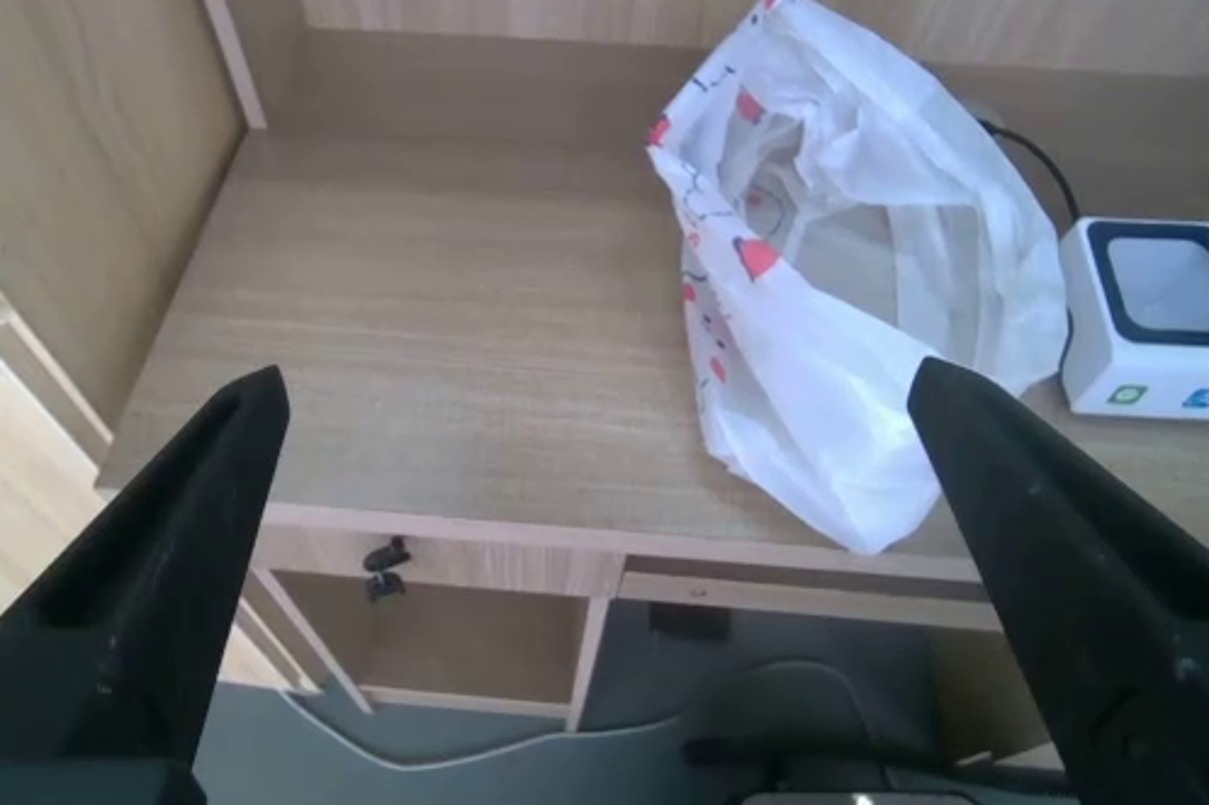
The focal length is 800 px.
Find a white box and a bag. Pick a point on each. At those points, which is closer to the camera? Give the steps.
White box: at (1166, 358), depth ≈ 43.9 cm
Bag: at (869, 232), depth ≈ 54.5 cm
Depths: 43.9 < 54.5
Closer: white box
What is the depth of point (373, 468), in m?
0.445
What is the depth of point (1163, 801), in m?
0.076
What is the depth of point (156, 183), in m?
0.511
